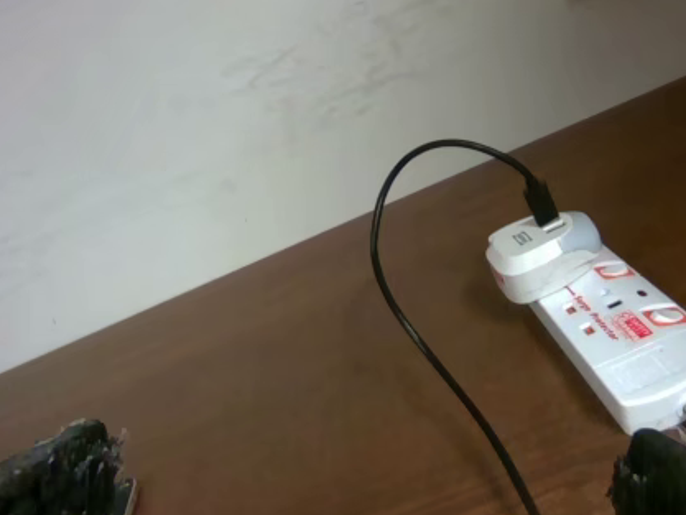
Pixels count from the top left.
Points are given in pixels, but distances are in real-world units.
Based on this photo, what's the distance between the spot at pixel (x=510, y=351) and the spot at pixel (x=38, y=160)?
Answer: 20.2 in.
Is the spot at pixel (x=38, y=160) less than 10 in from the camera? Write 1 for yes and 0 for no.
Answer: 0
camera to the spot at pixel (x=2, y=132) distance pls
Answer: 22.1 in.
